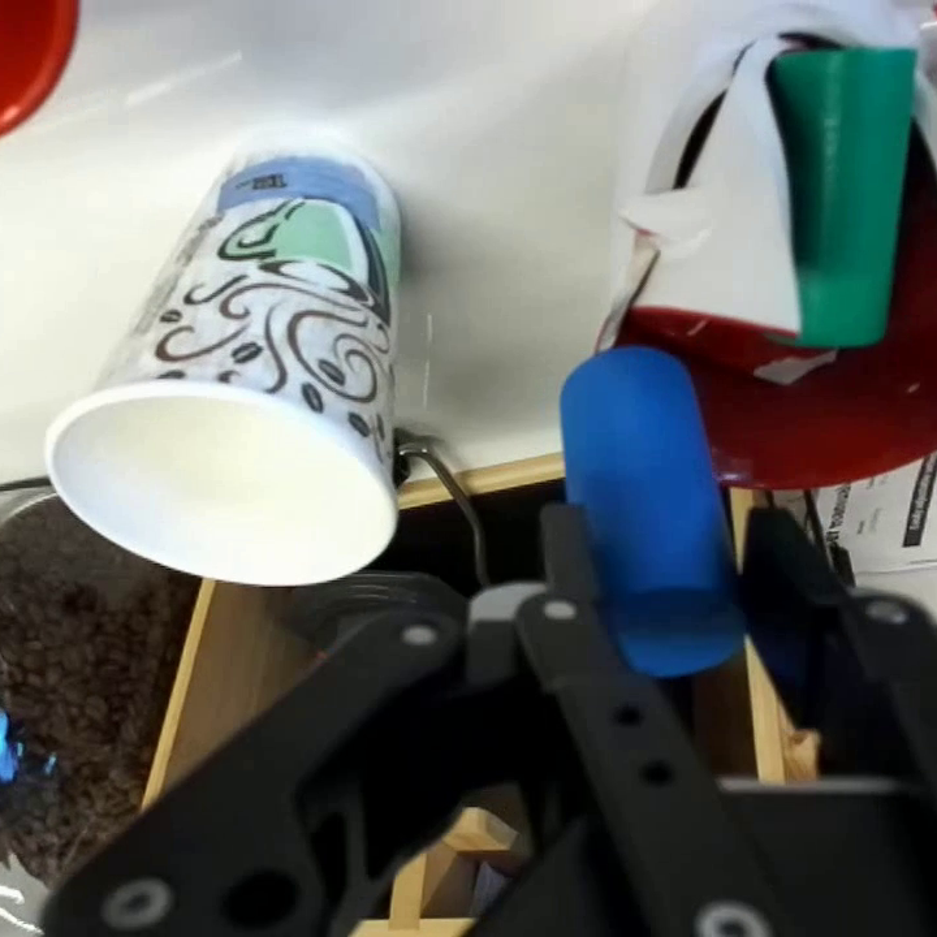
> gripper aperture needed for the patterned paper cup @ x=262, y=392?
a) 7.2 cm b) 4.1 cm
a)
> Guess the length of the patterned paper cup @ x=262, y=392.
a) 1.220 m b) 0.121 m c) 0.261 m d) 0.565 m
b)
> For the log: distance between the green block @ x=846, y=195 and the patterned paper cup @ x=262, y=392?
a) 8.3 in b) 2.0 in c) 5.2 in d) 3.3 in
c)
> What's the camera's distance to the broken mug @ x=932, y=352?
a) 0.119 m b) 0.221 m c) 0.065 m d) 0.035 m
b)
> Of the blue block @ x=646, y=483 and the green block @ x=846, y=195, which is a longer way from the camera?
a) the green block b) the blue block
a)
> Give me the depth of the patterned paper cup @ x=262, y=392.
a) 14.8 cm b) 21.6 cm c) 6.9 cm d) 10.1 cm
b)
